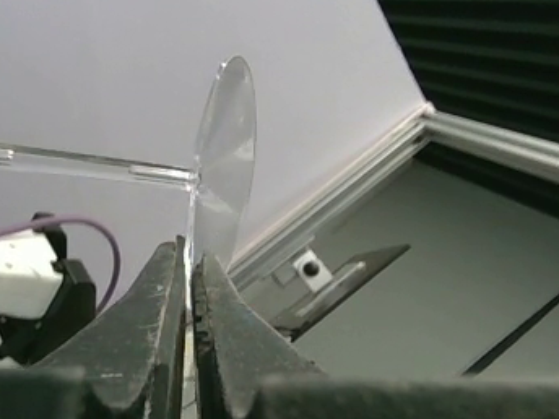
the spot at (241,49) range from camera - 0.8 m
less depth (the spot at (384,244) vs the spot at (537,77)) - the spot at (537,77)
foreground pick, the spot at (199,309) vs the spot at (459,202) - the spot at (199,309)
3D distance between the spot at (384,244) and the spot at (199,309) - 4.0 m
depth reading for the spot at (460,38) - 3.3 m
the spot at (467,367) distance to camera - 3.3 m
